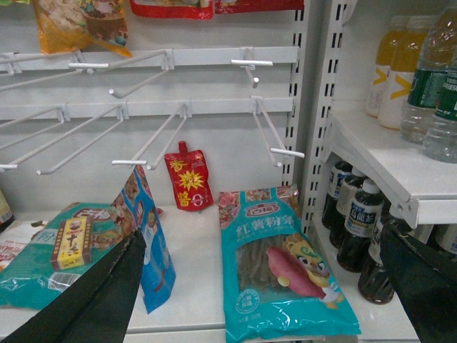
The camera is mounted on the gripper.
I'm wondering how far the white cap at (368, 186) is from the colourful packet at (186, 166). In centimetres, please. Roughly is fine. It's about 40 cm.
